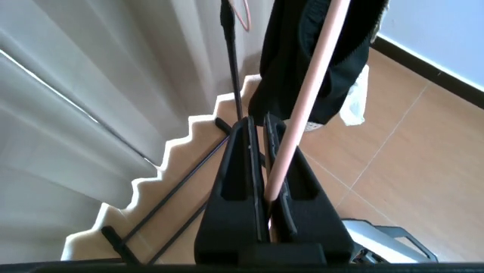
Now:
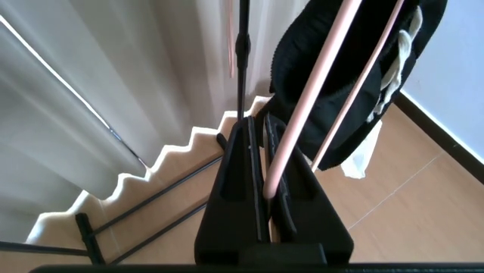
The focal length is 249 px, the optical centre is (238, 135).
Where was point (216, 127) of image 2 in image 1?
[212, 112]
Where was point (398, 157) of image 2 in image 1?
[389, 97]
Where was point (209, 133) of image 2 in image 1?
[206, 119]
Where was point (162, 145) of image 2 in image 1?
[164, 141]
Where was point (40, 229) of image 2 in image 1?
[70, 251]
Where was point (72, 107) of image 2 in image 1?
[75, 120]
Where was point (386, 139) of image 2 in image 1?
[375, 84]
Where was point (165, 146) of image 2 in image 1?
[167, 142]
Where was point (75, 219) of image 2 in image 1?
[102, 233]
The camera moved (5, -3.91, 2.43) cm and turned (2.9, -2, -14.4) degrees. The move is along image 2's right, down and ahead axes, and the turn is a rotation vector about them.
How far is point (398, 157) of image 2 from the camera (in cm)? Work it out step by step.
In image 1: (389, 97)
Lens distortion: small
Without the rotation = (389, 97) rotated by (-2.9, 2, 14.4) degrees = (404, 149)
Shift in y = 149 - 157 = -8 px, too small to triangulate
Estimated depth ≈ 135.4 cm
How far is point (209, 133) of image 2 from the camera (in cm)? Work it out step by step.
In image 1: (206, 119)
Lens distortion: small
Without the rotation = (206, 119) rotated by (-2.9, 2, 14.4) degrees = (218, 125)
Shift in x = 218 - 209 = 9 px, too small to triangulate
Estimated depth ≈ 138.2 cm
